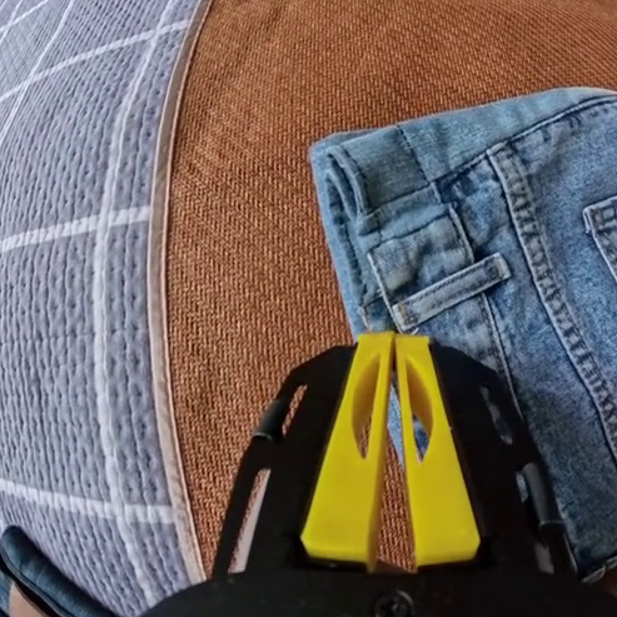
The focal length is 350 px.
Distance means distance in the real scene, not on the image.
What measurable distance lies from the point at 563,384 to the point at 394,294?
0.190 m

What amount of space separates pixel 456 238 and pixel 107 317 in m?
0.399

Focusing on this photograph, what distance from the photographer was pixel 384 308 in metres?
0.325

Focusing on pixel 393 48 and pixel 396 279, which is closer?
pixel 396 279

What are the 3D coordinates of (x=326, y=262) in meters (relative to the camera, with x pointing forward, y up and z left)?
(0.382, 0.050, -0.018)

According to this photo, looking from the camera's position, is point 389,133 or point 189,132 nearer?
point 389,133

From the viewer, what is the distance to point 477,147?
0.931ft

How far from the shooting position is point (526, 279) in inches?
11.76

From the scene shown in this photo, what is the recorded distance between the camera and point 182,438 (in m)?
0.368

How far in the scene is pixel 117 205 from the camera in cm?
42.5

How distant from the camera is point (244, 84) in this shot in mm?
433

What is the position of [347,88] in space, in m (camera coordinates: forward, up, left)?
(0.410, 0.285, -0.036)

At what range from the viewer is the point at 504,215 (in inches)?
11.46

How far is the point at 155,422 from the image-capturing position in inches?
14.76

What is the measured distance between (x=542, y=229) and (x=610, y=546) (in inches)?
13.08

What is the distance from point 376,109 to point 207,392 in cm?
38.6

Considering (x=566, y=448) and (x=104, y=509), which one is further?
(x=104, y=509)

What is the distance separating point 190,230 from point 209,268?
0.175ft

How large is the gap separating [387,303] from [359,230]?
0.070 m

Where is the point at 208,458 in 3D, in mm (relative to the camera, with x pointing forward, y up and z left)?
(363, -159, 115)

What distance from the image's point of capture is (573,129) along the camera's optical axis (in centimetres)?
27.3
